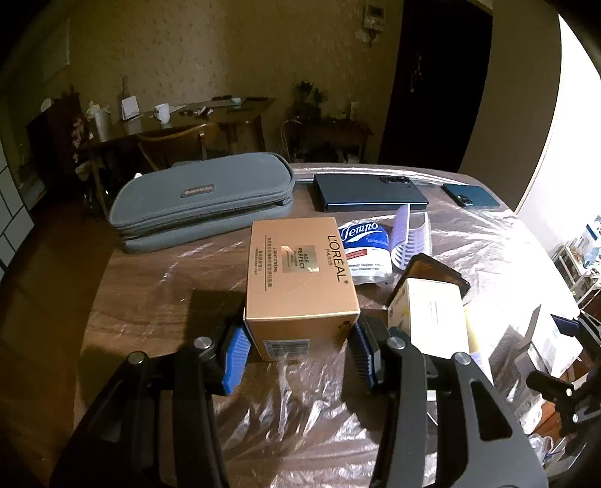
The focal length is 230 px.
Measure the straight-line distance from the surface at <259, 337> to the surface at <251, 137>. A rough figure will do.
182 cm
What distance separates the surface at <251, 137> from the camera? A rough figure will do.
164 cm
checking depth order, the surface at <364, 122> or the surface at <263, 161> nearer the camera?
the surface at <263, 161>
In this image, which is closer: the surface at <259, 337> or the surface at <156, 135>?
the surface at <259, 337>
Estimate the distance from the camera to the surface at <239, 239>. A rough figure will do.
23 cm
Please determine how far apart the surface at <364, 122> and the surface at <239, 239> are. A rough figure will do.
170 cm
